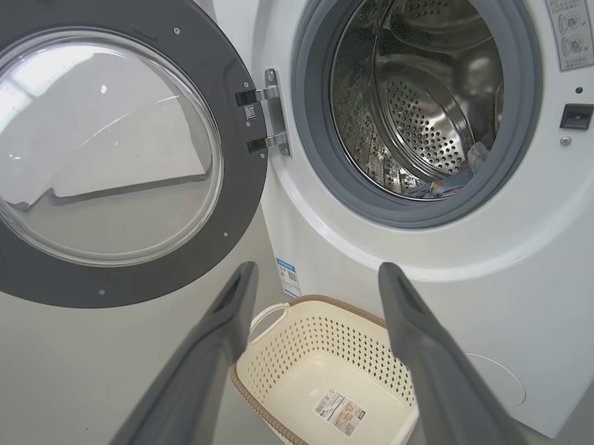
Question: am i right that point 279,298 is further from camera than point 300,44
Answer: Yep.

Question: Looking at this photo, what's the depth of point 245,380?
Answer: 47.7 centimeters.

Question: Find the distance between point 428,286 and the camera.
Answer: 40.9 centimeters.

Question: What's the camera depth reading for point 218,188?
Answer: 46.1 centimeters.

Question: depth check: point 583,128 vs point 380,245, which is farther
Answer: Point 380,245.

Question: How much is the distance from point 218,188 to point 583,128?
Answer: 42.4 centimeters.

